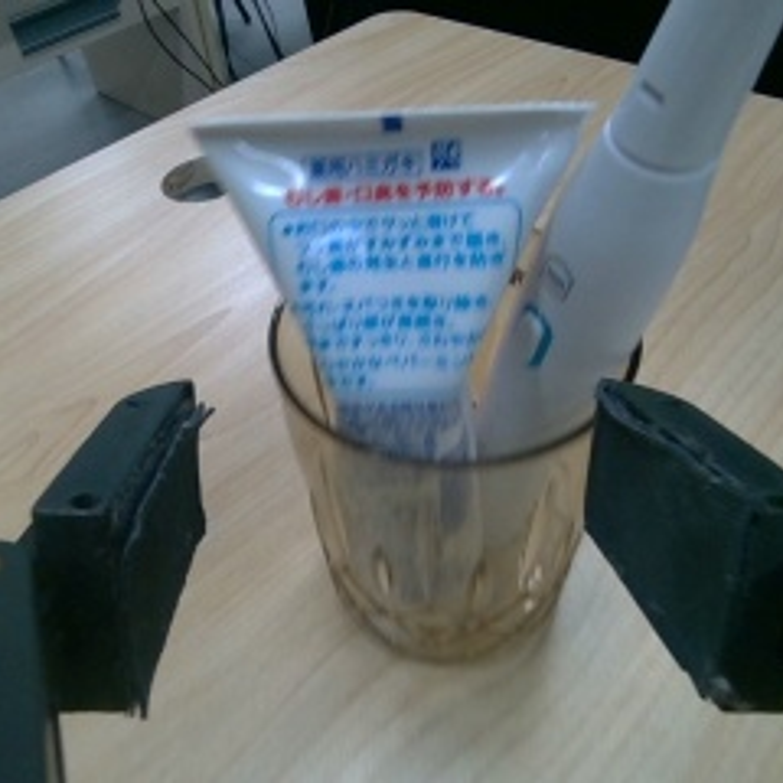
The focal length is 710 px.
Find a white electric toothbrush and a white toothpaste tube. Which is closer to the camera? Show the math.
White electric toothbrush: at (628, 210), depth ~ 11.5 cm
White toothpaste tube: at (389, 200), depth ~ 14.2 cm
Compare the depths: 11.5 < 14.2
Closer to the camera: white electric toothbrush
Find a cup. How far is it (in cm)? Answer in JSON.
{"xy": [448, 533], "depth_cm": 16.0}
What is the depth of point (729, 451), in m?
0.078
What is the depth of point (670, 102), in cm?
10.4
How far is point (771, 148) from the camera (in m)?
0.355
